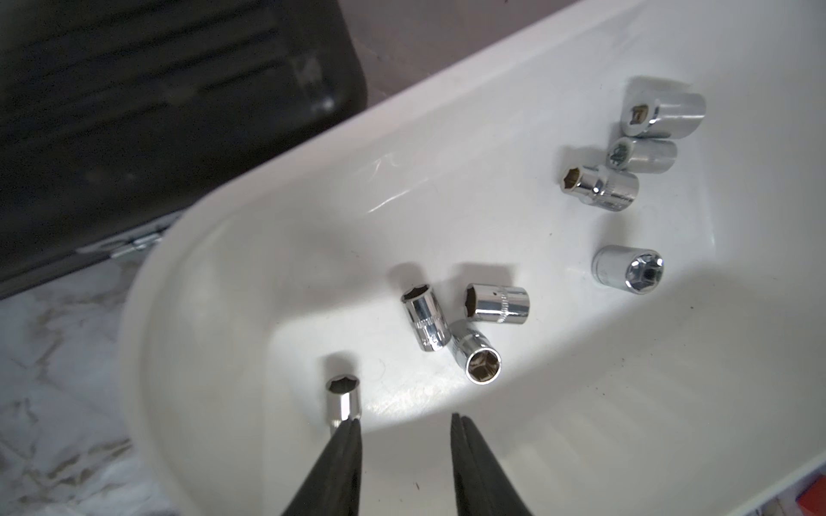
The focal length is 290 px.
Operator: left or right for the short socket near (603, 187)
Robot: right
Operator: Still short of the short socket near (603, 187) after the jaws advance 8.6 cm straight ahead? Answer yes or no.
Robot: No.
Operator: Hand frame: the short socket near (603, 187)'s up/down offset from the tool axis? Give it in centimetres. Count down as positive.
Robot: -6.0
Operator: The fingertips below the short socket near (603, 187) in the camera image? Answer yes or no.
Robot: Yes.
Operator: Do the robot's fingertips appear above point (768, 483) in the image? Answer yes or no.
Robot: Yes.
